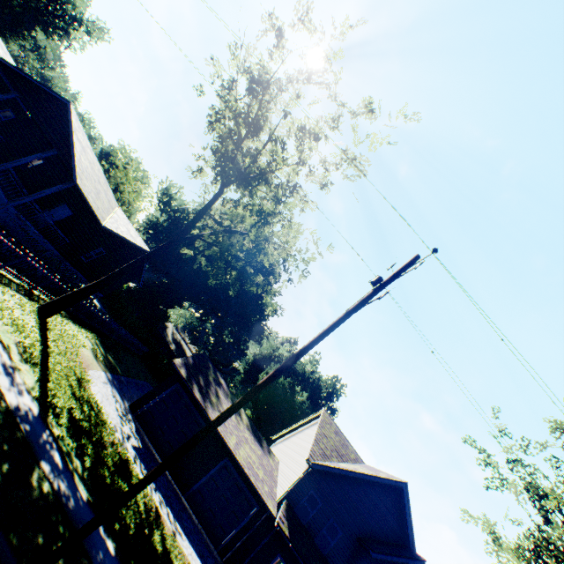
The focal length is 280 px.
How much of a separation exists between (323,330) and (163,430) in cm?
1463

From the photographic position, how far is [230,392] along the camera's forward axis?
23109 mm

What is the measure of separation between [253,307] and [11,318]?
38168mm

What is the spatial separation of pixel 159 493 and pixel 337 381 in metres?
53.2

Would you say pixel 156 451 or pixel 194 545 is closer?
pixel 194 545

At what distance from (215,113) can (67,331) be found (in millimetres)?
14037

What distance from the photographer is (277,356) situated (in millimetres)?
60031

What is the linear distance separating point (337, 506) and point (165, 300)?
3585 cm

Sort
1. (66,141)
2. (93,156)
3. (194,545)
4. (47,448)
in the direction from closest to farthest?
(47,448), (194,545), (66,141), (93,156)

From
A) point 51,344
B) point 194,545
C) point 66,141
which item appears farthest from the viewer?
point 66,141

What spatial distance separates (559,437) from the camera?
1548 cm

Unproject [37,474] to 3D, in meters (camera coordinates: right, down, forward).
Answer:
(-5.60, 4.41, 6.46)

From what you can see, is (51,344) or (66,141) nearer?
(51,344)

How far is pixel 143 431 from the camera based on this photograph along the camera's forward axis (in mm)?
16891

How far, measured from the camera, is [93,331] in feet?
68.6

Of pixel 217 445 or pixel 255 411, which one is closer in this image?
pixel 217 445

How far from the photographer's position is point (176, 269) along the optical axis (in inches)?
1542

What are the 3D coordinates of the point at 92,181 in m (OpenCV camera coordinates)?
(-12.79, -6.83, 19.08)

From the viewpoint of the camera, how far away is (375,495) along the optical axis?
18.7 meters

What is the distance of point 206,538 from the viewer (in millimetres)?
15602

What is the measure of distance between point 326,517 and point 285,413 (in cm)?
3301

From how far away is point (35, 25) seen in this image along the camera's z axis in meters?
70.1

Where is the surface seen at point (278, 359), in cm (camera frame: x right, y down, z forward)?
(-64, 1607, 5809)
